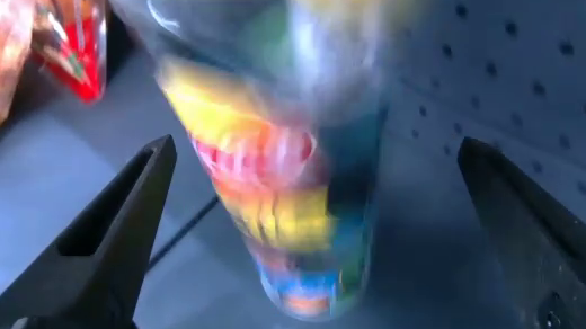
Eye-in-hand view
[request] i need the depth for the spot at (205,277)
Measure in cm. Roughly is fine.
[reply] 23
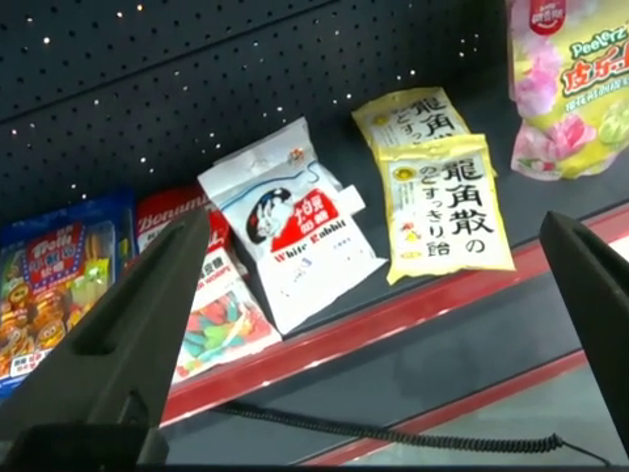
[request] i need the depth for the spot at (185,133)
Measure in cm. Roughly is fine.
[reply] 58
